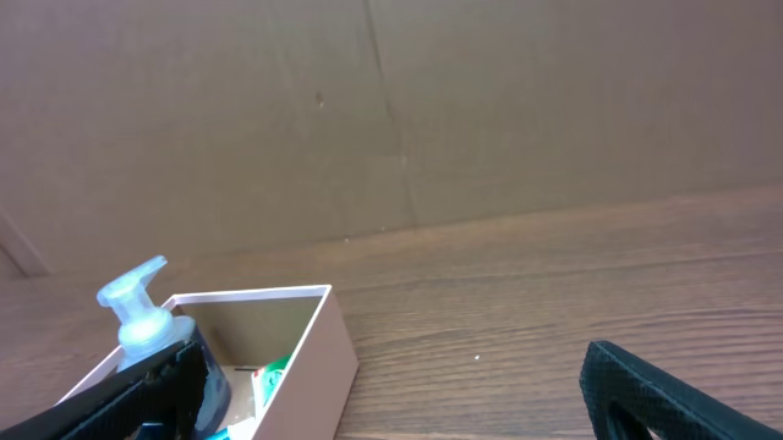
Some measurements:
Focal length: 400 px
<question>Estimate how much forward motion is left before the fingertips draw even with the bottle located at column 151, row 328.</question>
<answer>18.8 centimeters.</answer>
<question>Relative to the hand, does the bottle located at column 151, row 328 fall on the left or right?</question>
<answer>Left!</answer>
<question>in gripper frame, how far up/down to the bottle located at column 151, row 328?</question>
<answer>Down 14.9 centimeters.</answer>
